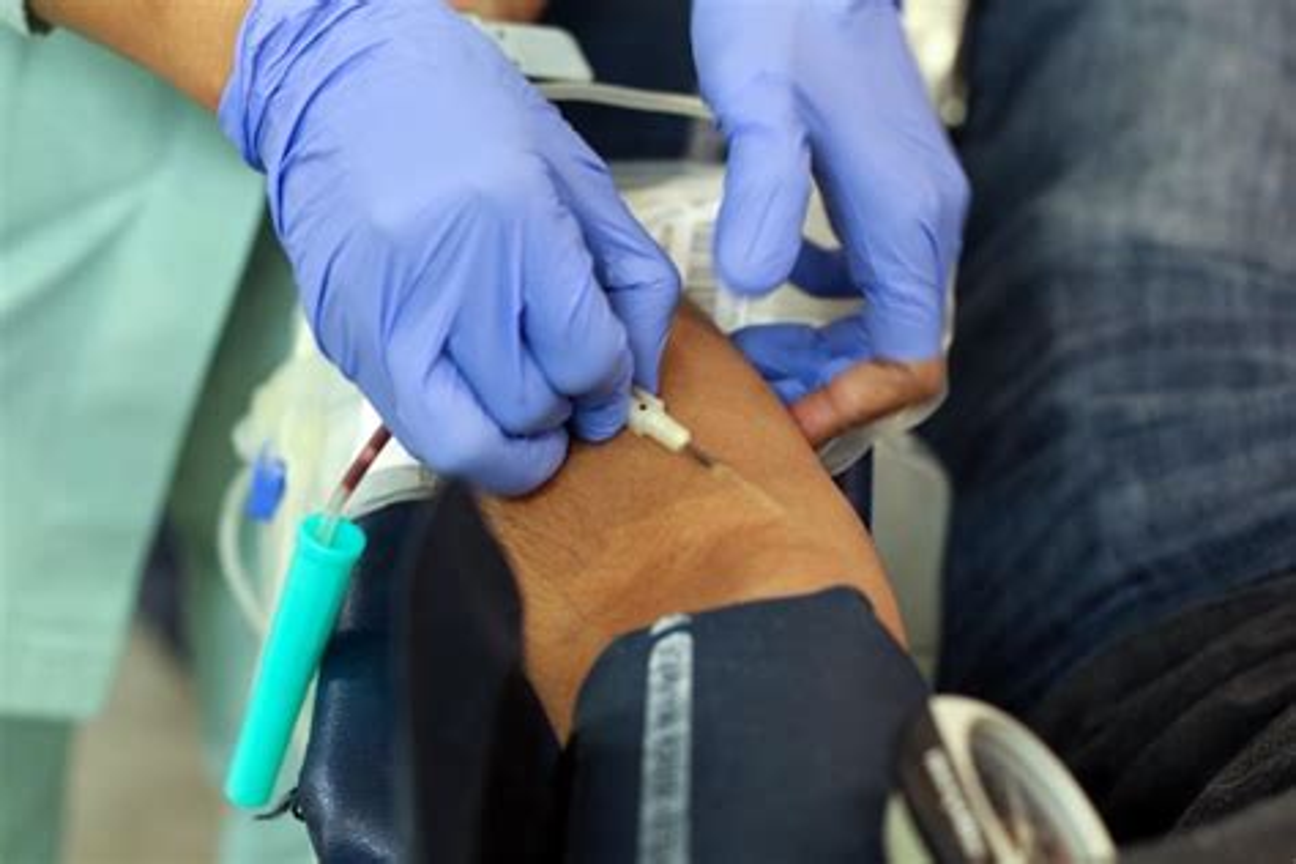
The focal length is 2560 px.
In this image, the depth of the teal plastic tube clamp seen at [291, 657] is roughly 77 cm.
A straight line from the teal plastic tube clamp seen at [291, 657] to the point at [668, 395] would be 15 cm long.
Straight-line distance, the point at [422, 135] to the point at [559, 622]: 15 cm.
The z-distance from the camera to the point at [422, 135] is 78 cm.
From where the picture was taken, the point at [559, 622] is about 76 cm away.
In camera coordinates, the point at [794, 540] has a depth of 75 cm.
The estimated depth of the point at [668, 395] from the camera is 82 cm.
